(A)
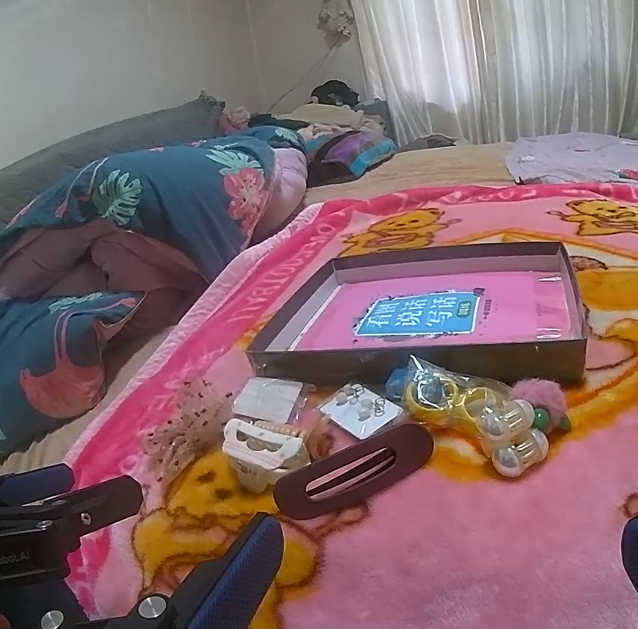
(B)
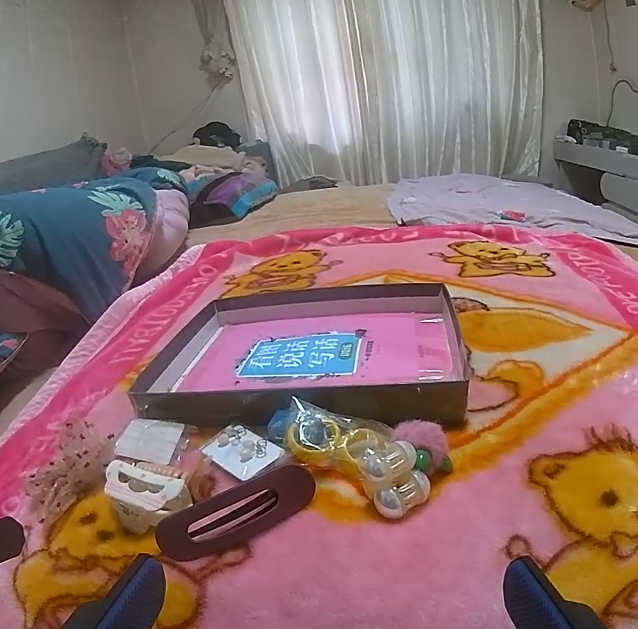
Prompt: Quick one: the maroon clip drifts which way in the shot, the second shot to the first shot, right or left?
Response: right

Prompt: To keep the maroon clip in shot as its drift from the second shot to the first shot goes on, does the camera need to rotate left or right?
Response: right

